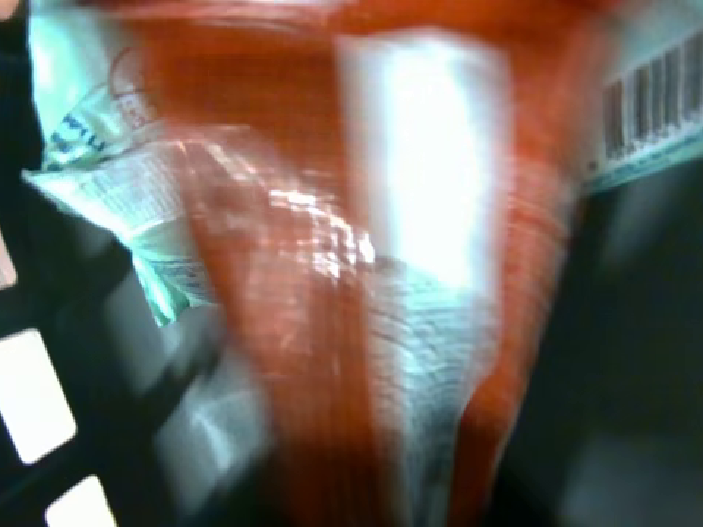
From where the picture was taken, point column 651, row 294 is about 97 mm away.
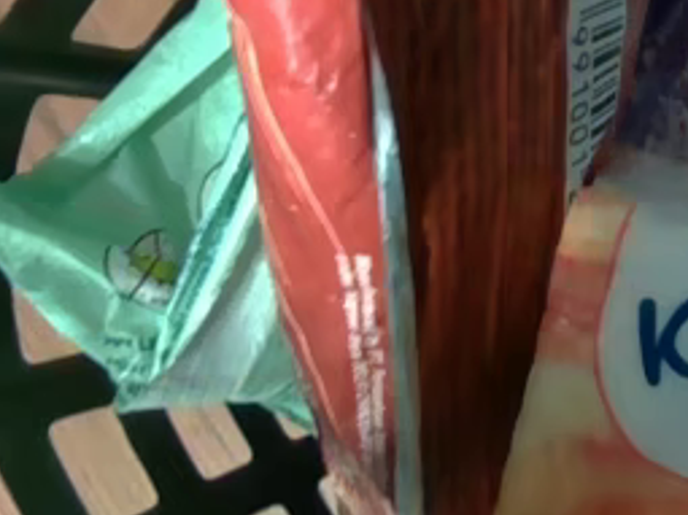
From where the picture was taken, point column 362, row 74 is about 72 mm away.
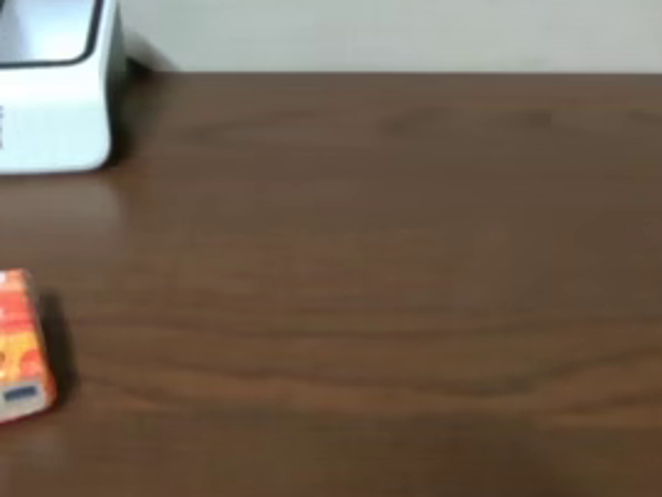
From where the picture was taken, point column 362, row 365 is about 346 mm away.
